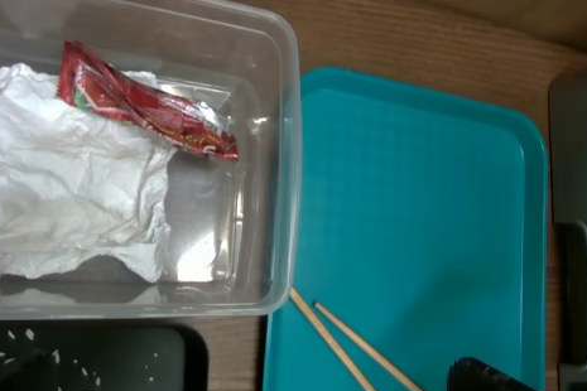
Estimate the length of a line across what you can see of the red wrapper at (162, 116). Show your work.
Real size ~ 13.2 cm
Edge pixels: (62, 67), (238, 154)
Size in pixels = sqrt((238 - 62)**2 + (154 - 67)**2) = 196 px
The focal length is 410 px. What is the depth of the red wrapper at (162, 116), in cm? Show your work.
Distance from the camera = focal length * real size / size in pixels = 410 * 13.2 / 196 = 27.6 cm
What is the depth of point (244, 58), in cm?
29.9
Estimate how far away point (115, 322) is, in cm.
30.8
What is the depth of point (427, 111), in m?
0.410
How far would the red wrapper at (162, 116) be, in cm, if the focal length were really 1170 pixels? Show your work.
Distance from the camera = focal length * real size / size in pixels = 1170 * 13.2 / 196 = 78.8 cm
